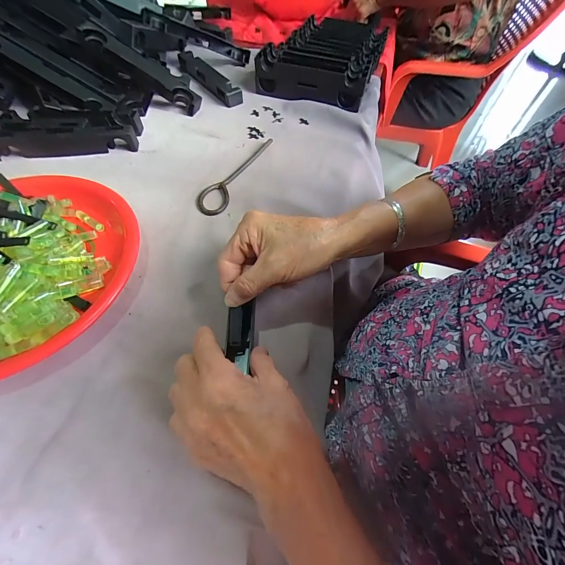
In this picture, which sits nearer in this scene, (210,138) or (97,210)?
(97,210)

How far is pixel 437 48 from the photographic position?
76.4 centimetres

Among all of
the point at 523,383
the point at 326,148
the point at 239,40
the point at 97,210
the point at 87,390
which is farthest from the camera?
the point at 239,40

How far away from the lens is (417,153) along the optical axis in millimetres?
1364

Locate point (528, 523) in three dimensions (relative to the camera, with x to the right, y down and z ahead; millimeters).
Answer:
(130, 128, 154)

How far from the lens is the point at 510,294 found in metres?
0.203

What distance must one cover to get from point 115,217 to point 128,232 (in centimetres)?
2.9

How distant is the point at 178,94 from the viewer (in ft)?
1.599

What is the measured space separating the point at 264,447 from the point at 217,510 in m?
0.090

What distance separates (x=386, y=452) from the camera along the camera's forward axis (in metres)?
0.265

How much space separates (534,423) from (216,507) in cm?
21.7

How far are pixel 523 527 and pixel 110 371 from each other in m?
0.310

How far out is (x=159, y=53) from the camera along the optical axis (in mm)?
568

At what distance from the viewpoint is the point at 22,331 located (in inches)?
10.19

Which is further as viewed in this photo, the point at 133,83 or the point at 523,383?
the point at 133,83

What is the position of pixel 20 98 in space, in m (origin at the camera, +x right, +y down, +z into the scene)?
(-0.424, -0.297, 0.471)

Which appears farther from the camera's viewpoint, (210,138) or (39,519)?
(210,138)

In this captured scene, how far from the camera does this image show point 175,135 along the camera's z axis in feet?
1.530

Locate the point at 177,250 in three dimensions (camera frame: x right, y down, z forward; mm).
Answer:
(-126, -39, 348)

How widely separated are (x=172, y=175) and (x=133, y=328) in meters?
0.240

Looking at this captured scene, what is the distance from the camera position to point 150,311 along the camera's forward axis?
29.9cm

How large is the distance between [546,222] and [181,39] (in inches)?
26.09

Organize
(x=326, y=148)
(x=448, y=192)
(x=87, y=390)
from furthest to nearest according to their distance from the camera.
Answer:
1. (x=326, y=148)
2. (x=448, y=192)
3. (x=87, y=390)
